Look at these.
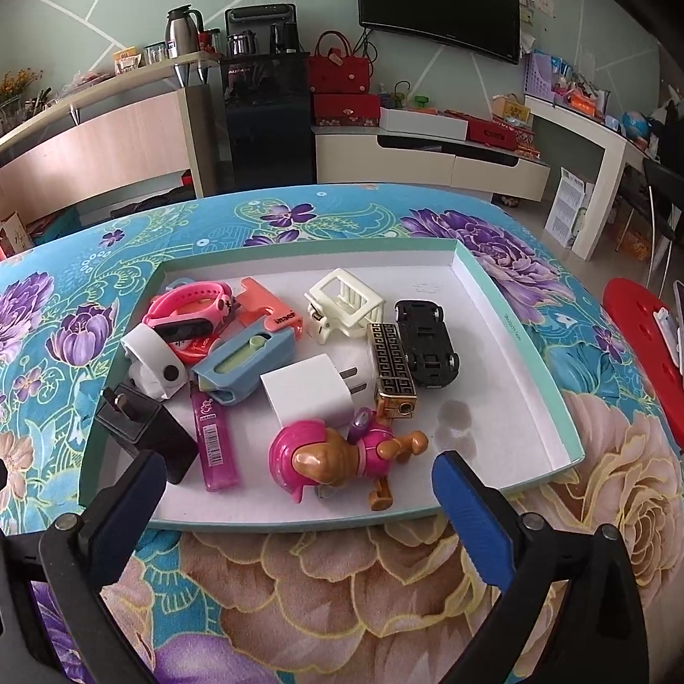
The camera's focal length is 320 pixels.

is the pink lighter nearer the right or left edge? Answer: left
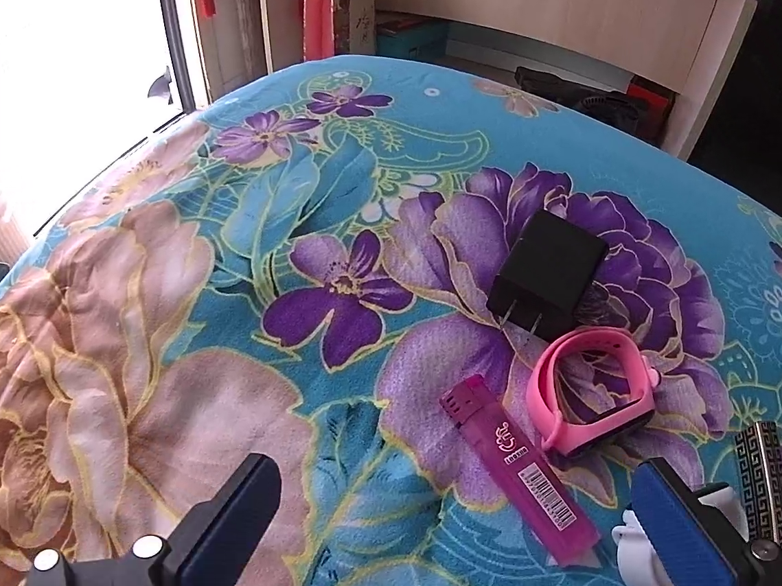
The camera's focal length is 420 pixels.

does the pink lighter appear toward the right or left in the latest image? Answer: right
